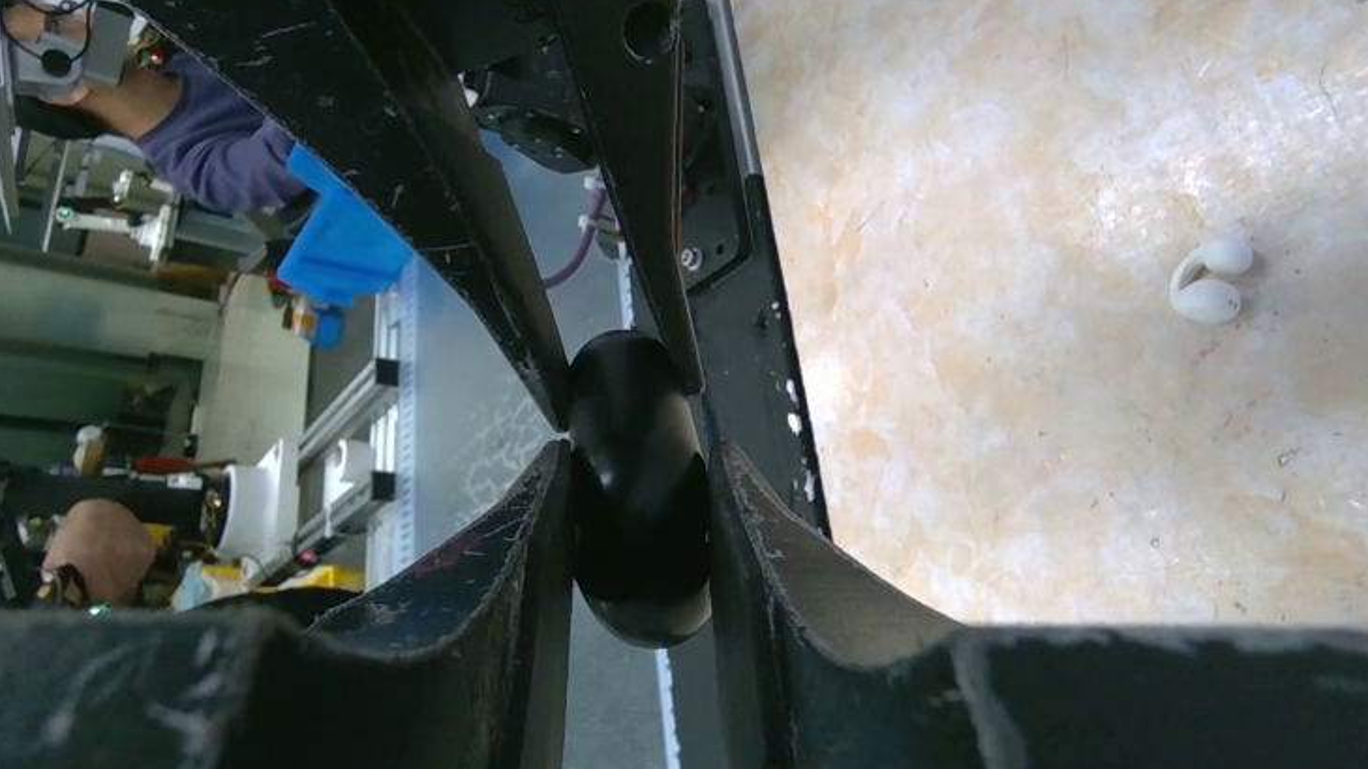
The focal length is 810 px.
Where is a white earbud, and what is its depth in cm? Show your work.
Location: (1207, 301)
Edge pixels: (1199, 322), (1220, 238)
Size in the image = √((1220 − 1199)² + (322 − 238)²) = 87 px
Real size ≈ 2.7 cm
Distance = focal length × real size / size in the image = 810 × 2.7 / 87 = 25.1 cm
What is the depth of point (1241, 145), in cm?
26.3
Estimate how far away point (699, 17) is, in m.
0.509
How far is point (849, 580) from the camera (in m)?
0.086
